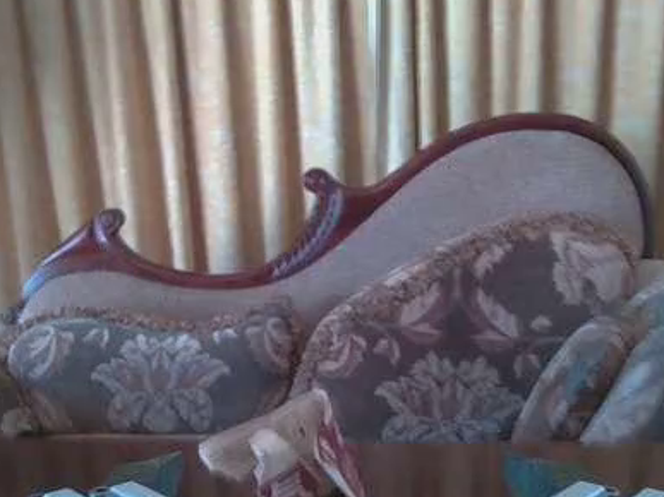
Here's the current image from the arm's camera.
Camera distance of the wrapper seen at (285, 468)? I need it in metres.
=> 0.432 m
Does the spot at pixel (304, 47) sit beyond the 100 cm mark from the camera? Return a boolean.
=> true
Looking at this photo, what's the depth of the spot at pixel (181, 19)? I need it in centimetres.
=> 221.2 cm
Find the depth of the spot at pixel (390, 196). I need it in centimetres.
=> 172.5 cm
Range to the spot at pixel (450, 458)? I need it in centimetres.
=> 52.5 cm
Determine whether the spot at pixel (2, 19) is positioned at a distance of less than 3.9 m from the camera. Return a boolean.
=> true
